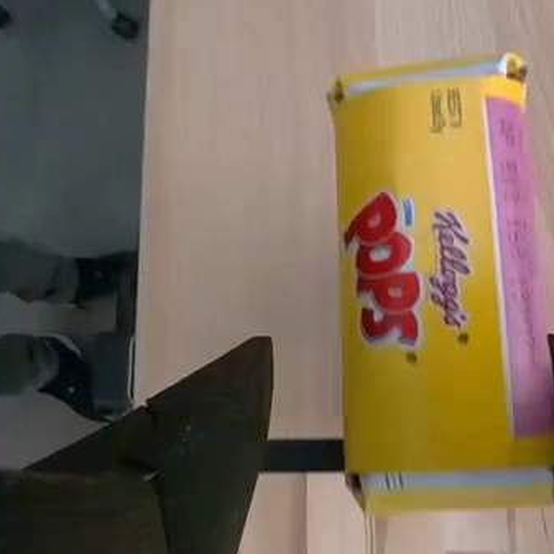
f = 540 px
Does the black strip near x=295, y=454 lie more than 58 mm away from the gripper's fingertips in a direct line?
Yes

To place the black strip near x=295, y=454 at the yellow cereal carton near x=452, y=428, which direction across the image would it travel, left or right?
Right

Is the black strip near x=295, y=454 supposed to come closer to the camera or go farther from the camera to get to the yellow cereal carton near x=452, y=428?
Closer

